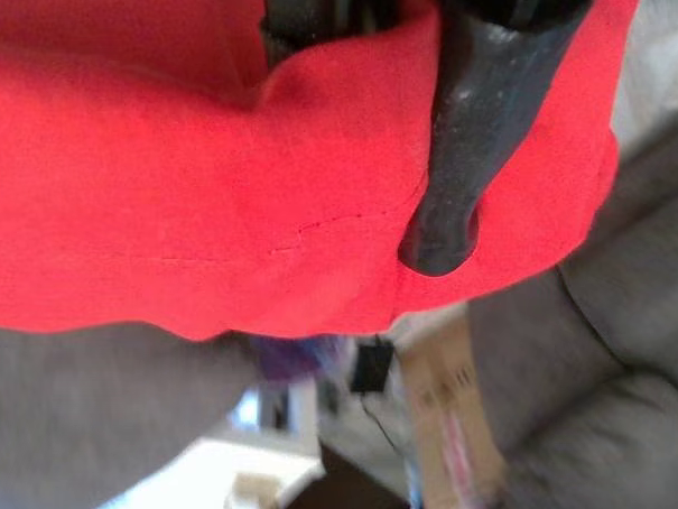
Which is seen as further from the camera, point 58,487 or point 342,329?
point 58,487

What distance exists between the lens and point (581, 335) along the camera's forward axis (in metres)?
0.689

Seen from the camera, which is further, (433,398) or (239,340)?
(433,398)

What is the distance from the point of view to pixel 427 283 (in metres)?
0.110

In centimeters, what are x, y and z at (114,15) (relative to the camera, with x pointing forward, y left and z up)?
(7.5, 3.8, 4.0)

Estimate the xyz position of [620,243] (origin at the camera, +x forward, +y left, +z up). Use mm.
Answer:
(700, -452, 17)

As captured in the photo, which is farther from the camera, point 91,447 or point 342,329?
point 91,447

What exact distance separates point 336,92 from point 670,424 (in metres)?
0.696

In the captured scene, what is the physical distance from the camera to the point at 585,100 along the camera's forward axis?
8.5 centimetres

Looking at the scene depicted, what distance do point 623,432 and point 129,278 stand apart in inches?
26.36

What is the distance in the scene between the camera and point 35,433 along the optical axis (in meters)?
0.392

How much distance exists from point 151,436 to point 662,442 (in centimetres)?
60.7

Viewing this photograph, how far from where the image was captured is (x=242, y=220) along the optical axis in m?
0.061

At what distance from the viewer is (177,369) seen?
14.40 inches

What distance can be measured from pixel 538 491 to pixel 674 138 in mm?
629

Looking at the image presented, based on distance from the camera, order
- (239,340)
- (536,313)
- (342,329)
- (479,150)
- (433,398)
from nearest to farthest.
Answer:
(479,150), (342,329), (239,340), (536,313), (433,398)

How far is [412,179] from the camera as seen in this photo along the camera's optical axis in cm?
6.1

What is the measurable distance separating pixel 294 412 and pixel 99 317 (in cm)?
95.2

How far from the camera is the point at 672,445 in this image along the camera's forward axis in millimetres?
552

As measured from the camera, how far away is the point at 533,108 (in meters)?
0.063

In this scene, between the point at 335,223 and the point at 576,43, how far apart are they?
57mm

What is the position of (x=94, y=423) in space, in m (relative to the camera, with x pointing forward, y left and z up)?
(0.378, 0.211, -0.146)

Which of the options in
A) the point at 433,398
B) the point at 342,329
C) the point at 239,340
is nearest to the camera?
the point at 342,329
